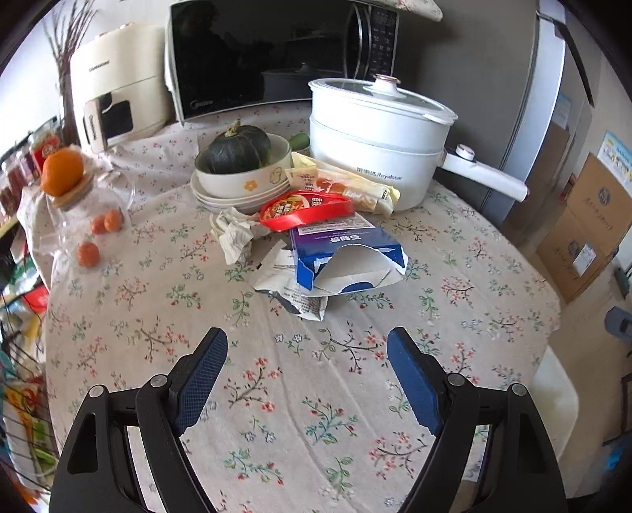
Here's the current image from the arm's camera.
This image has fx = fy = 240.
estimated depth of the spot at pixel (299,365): 216 millimetres.
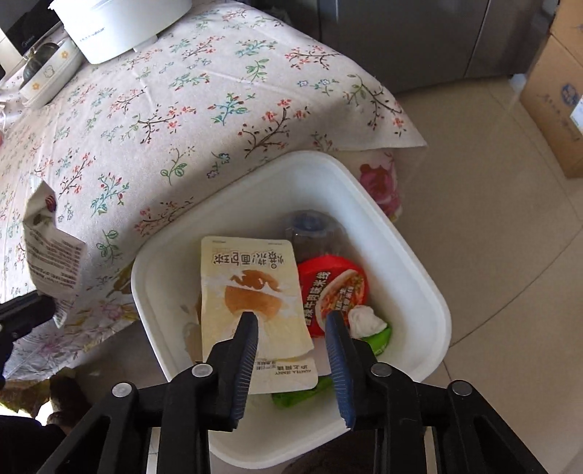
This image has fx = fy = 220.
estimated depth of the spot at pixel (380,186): 251 millimetres.
